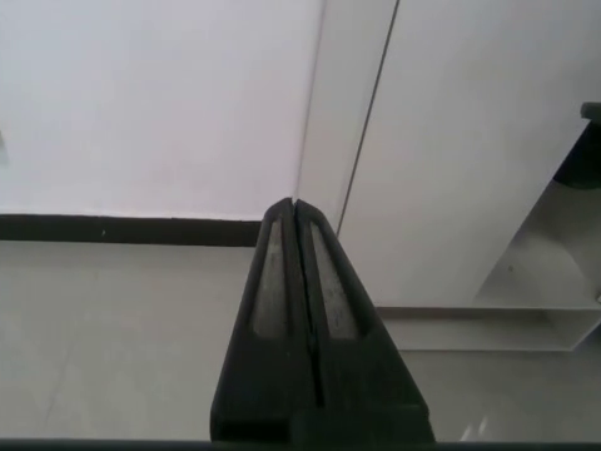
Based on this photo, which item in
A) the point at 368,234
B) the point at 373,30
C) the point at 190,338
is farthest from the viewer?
the point at 190,338

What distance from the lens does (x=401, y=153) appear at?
0.370 meters

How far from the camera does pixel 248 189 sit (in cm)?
62.0

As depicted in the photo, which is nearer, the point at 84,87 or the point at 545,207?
the point at 84,87

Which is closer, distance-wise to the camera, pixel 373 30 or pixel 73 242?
pixel 373 30

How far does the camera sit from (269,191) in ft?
2.051

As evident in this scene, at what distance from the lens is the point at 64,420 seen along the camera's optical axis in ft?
1.470

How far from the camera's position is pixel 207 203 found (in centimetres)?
62.2

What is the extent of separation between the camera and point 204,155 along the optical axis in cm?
57.3

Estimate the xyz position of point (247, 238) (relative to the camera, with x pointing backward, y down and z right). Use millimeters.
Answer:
(-670, 21, -90)

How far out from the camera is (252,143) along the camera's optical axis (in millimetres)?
573

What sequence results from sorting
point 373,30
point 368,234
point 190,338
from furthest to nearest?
point 190,338 > point 368,234 > point 373,30

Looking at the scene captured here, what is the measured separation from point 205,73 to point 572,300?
567 mm

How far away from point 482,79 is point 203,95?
1.086 ft

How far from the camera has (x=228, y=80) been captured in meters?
0.516

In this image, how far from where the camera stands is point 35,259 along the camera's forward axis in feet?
1.943

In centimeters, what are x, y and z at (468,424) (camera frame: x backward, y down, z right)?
(-54.5, 25.7, 21.6)

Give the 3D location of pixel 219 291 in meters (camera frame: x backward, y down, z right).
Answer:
(-0.615, 0.100, -0.125)

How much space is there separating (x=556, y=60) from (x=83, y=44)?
0.483 meters

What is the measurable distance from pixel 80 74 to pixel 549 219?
70.1 cm

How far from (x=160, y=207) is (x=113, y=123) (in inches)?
5.69

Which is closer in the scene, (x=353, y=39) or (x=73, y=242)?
(x=353, y=39)

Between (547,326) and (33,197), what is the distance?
81.1cm
